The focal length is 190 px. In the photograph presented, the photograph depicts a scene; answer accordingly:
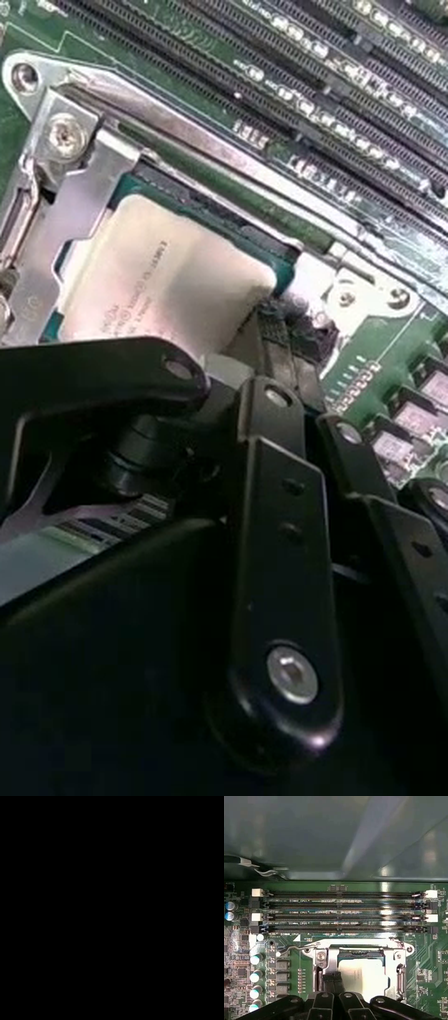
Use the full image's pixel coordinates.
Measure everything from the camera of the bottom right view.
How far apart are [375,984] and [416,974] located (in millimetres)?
42

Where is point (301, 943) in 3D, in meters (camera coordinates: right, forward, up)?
(-0.031, 0.165, -0.032)

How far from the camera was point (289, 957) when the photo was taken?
16.3 cm

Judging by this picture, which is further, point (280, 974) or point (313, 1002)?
point (280, 974)

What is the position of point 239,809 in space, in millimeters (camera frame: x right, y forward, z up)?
(-37, 68, 38)

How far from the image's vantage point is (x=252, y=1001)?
15.7 centimetres

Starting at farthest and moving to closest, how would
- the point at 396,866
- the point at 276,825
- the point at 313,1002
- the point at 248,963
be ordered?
the point at 248,963 → the point at 396,866 → the point at 313,1002 → the point at 276,825

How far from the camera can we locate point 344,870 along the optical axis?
0.493 ft

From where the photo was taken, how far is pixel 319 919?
0.548 feet

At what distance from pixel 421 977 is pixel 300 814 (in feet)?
0.564

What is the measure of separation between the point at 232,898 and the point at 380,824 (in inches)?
5.60

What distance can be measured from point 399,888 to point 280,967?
0.129 metres

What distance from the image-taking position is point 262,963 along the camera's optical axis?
6.32 inches

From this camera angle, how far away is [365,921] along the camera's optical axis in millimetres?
172

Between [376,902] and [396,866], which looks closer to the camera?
[396,866]

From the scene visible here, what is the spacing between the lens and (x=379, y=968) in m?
0.164

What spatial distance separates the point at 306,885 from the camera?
0.168m

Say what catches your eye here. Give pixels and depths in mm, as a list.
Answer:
- cpu cover (400, 975): 167 mm
- motherboard (229, 945): 158 mm
